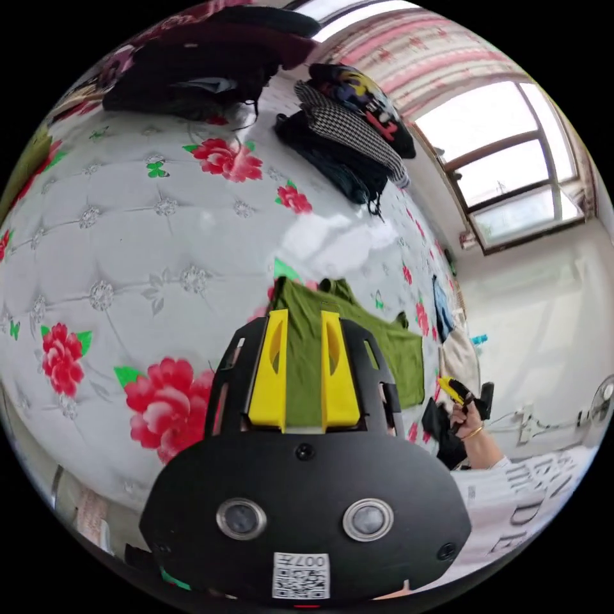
### What's the range from the camera to the spot at (x=208, y=379) (centimetres)? Number only.
20.8

### does the spot at (x=313, y=233) sit closer to the lens than the spot at (x=362, y=227) does
Yes or no?
Yes.

### The spot at (x=426, y=239) is further than the spot at (x=183, y=433) by how much (centimetres)? Number only.
106.7

### So how far away from us is the spot at (x=440, y=344) in this picture (centimetres)? Number only.
86.3

### does the camera sit more than 10 cm from the spot at (x=212, y=303)
Yes or no?
Yes.

### Let me check the distance from the spot at (x=208, y=379) to the spot at (x=313, y=233). Measure in centimetres. Number only.
35.9

